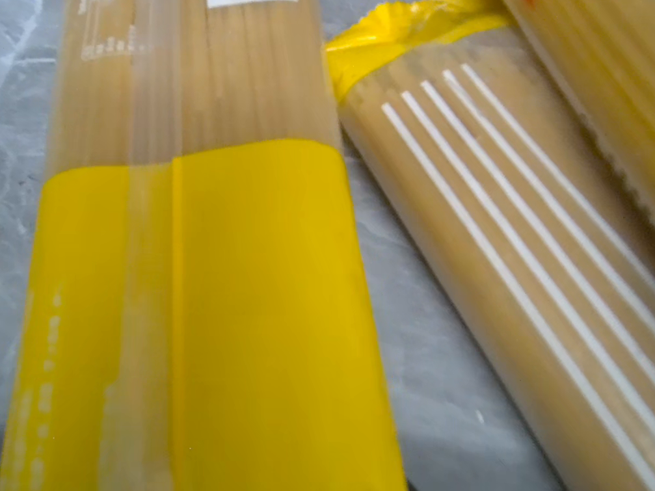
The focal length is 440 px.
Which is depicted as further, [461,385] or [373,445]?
[461,385]

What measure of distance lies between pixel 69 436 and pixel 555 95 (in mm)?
124

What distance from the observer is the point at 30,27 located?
12.5cm

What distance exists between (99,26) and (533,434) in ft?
0.43

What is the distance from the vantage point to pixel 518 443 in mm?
110

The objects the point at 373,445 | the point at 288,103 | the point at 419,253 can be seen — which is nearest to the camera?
the point at 373,445

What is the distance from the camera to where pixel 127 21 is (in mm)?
95

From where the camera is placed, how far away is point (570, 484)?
4.09 inches

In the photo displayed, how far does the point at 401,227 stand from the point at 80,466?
9.3 centimetres

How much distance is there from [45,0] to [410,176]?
0.13 metres

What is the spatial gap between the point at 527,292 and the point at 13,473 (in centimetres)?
9.9

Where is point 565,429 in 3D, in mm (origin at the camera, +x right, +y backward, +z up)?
(43, -101, -33)

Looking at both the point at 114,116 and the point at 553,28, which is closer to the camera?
the point at 114,116

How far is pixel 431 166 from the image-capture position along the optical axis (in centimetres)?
11.2

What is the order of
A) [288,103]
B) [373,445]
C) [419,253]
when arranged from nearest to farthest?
[373,445] < [288,103] < [419,253]

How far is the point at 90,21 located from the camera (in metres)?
0.09

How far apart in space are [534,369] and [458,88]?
0.200 ft

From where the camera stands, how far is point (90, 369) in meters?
0.06

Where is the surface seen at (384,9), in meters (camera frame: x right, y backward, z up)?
(0.015, -0.137, 0.065)

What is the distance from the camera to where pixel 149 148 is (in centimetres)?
8.2

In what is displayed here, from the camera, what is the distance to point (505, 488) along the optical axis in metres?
0.10

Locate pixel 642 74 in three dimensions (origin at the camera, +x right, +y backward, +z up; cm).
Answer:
(6.2, -11.2, 3.3)
